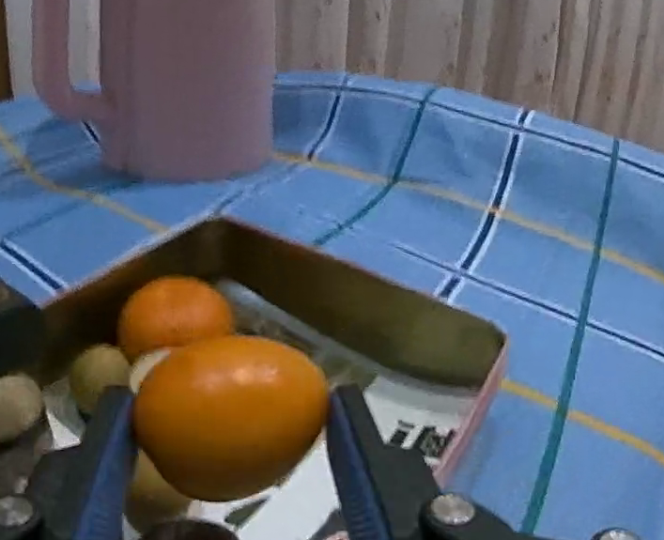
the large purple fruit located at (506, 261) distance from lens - large purple fruit not found
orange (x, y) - (231, 418)
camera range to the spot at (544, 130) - 40.7 centimeters
